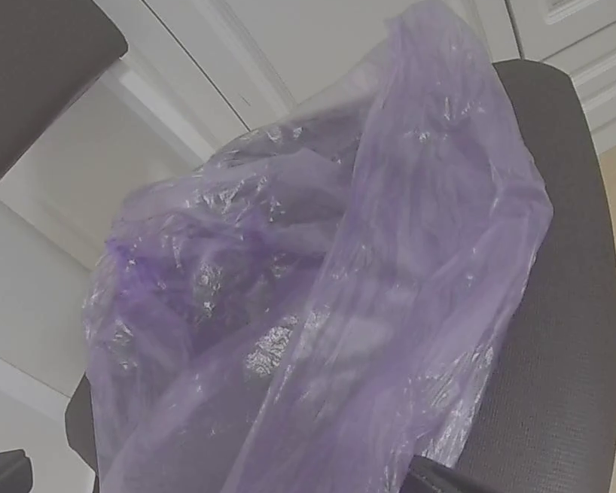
The distance from the camera to the spot at pixel (30, 23) is 278 mm.
The distance from the camera to the spot at pixel (44, 369) is 669 mm.
The spot at pixel (483, 453) lies at roughly 138 mm from the camera.
The range from the camera to the spot at pixel (78, 184) is 527 mm.
In this image, the depth of the spot at pixel (88, 251) is roughly 620 mm.
